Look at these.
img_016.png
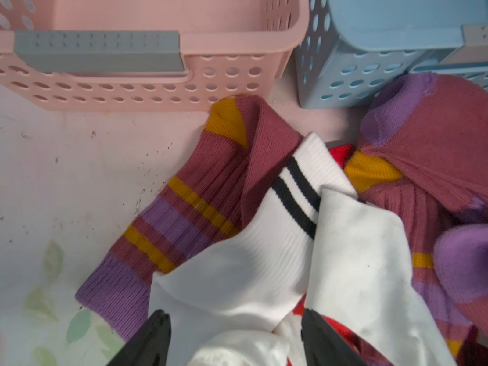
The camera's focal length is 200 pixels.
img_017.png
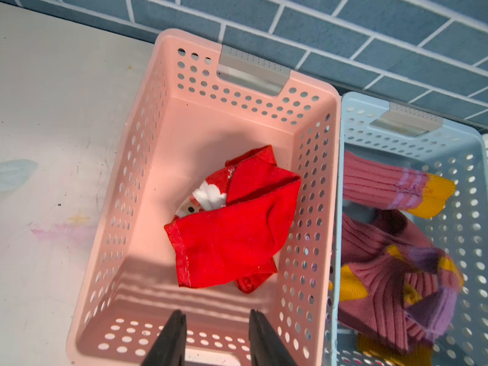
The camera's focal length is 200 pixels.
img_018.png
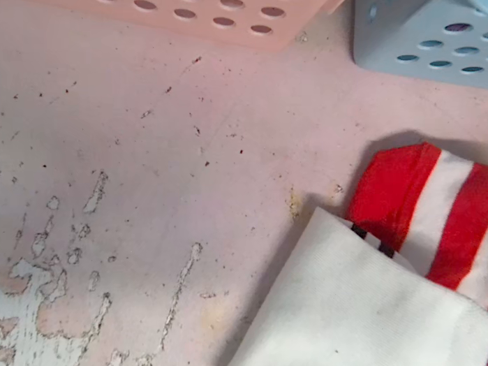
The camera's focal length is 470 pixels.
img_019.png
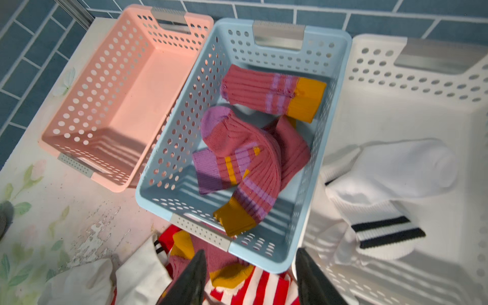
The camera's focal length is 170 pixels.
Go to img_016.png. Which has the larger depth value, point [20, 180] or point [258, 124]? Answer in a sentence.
Comparing point [20, 180] with point [258, 124], the object at greater depth is point [20, 180].

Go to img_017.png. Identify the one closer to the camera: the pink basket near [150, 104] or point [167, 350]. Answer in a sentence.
Of the pink basket near [150, 104] and point [167, 350], the one in front from the camera's view is point [167, 350].

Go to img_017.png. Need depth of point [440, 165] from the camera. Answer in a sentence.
Point [440, 165] appears at a camera distance of 34.2 centimeters.

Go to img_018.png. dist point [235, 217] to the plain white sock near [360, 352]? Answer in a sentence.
Point [235, 217] and the plain white sock near [360, 352] are 6.8 centimeters apart.

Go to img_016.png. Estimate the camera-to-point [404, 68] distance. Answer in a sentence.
The depth of point [404, 68] is 13.8 centimeters.

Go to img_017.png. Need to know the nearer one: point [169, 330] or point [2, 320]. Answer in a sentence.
Of point [169, 330] and point [2, 320], the one in front from the camera's view is point [169, 330].

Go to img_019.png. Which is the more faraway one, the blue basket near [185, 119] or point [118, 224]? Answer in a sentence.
As for the blue basket near [185, 119] and point [118, 224], the farther away is point [118, 224].

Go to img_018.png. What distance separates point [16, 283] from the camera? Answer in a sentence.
The estimated depth of point [16, 283] from the camera is 17.4 centimeters.

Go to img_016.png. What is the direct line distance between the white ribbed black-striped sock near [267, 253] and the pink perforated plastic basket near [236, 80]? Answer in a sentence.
Measured point to point, the white ribbed black-striped sock near [267, 253] and the pink perforated plastic basket near [236, 80] are 11.3 centimeters apart.

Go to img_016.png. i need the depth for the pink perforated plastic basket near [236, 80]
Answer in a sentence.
Seen from the camera, the pink perforated plastic basket near [236, 80] lies at a depth of 13.9 centimeters.

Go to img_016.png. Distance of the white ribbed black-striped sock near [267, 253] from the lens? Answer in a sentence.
Seen from the camera, the white ribbed black-striped sock near [267, 253] lies at a depth of 14.4 centimeters.

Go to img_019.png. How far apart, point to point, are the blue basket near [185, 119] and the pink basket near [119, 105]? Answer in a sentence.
A string stretched from the blue basket near [185, 119] to the pink basket near [119, 105] would measure 21.6 centimeters.

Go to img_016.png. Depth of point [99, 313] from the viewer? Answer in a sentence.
The distance from the camera to point [99, 313] is 15.0 centimeters.

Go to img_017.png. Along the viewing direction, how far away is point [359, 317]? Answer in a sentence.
The camera is separated from point [359, 317] by 26.2 centimeters.

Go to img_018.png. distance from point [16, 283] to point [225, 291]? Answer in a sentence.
Measured point to point, point [16, 283] and point [225, 291] are 7.9 centimeters apart.

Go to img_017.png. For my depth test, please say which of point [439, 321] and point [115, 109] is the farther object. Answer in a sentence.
Comparing how far point [439, 321] and point [115, 109] are from the camera, the farther is point [115, 109].

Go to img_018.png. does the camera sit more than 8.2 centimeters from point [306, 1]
yes

